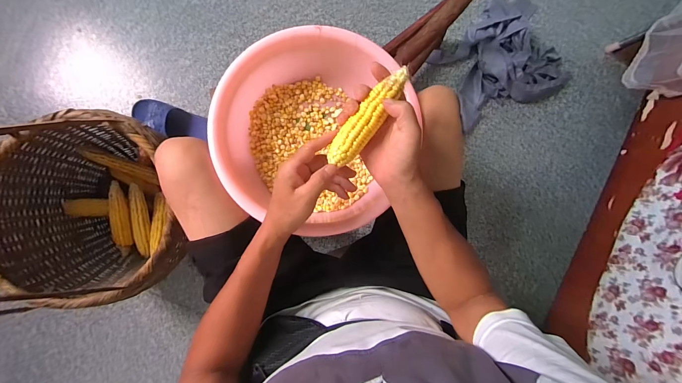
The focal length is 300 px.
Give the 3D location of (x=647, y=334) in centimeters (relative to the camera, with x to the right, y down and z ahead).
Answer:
(62.9, 29.4, 61.2)

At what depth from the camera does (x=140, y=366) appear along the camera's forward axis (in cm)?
83.6

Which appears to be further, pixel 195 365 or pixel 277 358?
pixel 277 358

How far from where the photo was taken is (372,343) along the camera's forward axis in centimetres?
32.4

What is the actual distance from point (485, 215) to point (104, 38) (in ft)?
4.155

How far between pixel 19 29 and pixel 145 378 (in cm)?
104.2

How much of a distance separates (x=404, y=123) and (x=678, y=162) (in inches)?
30.53

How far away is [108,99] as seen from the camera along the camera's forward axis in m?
0.856

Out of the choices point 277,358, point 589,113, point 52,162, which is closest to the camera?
point 277,358

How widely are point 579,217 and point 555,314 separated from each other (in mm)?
370

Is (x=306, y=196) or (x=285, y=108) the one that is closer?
(x=306, y=196)

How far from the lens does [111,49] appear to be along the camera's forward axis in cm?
85.3

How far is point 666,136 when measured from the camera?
2.438 feet

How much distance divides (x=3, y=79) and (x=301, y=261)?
100.2 cm

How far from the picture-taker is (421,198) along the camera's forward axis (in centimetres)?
39.1

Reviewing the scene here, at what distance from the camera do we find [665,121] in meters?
0.765

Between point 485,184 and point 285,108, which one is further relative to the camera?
point 485,184

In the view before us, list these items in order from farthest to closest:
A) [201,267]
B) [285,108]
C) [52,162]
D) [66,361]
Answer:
[66,361], [52,162], [285,108], [201,267]

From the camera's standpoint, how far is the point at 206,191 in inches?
17.21

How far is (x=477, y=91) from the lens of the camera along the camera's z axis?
0.939m

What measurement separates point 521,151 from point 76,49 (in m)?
1.391

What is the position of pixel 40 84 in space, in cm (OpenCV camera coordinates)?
(-84.7, -30.3, 83.8)

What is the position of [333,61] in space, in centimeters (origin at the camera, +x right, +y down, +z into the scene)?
(-1.3, -22.7, 51.8)
